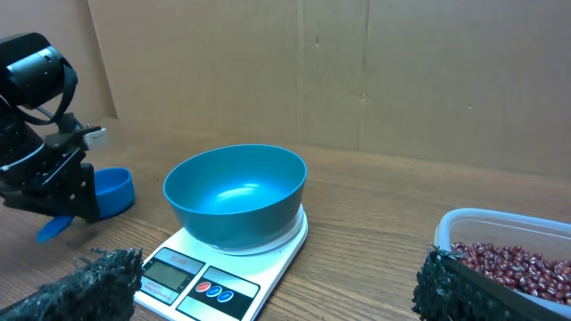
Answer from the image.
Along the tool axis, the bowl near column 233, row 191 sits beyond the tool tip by 29 cm.
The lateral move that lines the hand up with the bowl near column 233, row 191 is 7 cm to the left.
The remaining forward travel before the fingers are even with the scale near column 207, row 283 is 15 cm.
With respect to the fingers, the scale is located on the left.
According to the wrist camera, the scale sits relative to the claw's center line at 17 cm down.
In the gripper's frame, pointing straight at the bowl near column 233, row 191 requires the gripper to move down.
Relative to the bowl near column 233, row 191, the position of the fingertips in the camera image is lower.
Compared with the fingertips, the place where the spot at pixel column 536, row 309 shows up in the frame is lower.
